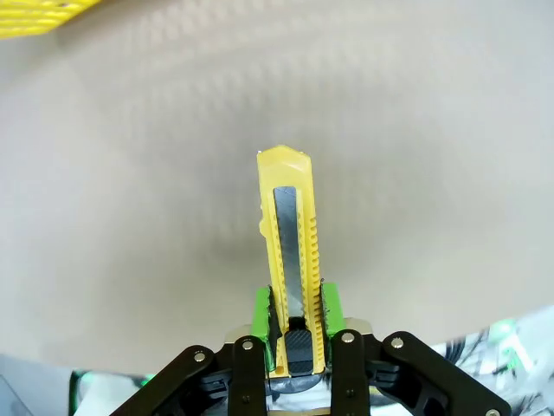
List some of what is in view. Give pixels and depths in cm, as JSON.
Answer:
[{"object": "knife", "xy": [290, 251], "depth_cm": 12.9}]

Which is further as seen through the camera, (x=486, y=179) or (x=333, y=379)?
(x=486, y=179)

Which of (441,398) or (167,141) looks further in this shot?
(167,141)

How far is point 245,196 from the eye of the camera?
0.217 m

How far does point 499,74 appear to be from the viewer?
169 mm

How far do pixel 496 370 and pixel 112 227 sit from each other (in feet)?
2.006

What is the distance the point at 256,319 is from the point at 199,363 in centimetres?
3.2

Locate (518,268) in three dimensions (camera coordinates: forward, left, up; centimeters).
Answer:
(22.2, -22.3, -5.3)

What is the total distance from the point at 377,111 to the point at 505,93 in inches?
4.16

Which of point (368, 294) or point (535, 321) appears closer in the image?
point (368, 294)

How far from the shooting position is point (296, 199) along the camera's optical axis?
12.1 cm

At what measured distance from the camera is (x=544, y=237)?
21.0 centimetres

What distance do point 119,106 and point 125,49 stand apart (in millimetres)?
42

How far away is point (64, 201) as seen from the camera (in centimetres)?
23.1

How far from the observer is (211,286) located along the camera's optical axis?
247 millimetres

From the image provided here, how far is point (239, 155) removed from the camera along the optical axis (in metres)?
0.207

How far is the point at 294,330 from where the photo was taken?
140 millimetres

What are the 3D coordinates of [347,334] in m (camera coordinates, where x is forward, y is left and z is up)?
(0.104, -0.026, -0.044)
